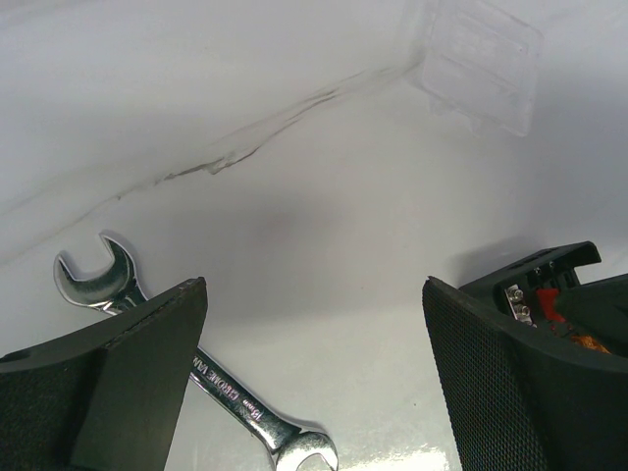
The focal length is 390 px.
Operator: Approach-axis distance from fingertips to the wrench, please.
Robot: 16 mm along the approach axis.
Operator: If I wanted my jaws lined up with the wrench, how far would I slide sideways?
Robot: Something like 91 mm to the left.
